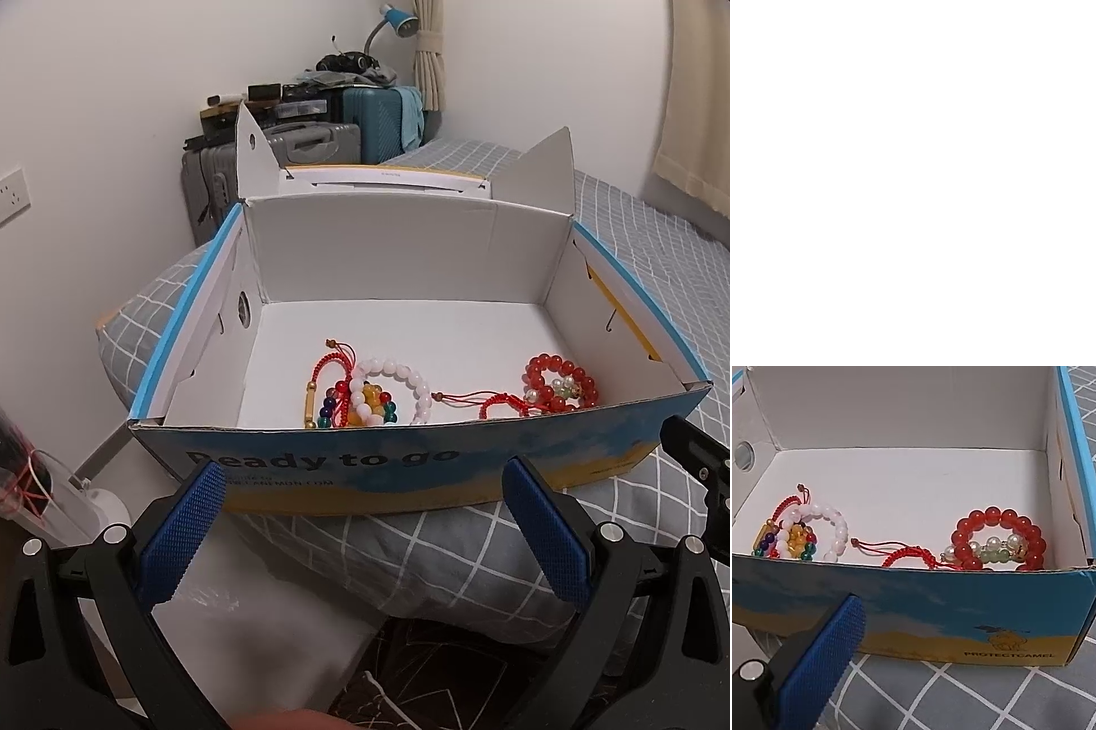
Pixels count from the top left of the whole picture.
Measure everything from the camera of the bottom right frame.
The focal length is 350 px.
how far between pixel (750, 496) and pixel (866, 424)
(in centimetres)
Roughly 15.8 centimeters.
depth of pixel (1038, 576)
(in centimetres)
Roughly 12.7 centimeters.
How distant is pixel (806, 586) from pixel (1038, 576) in centimetres?
Roughly 11.0 centimeters.
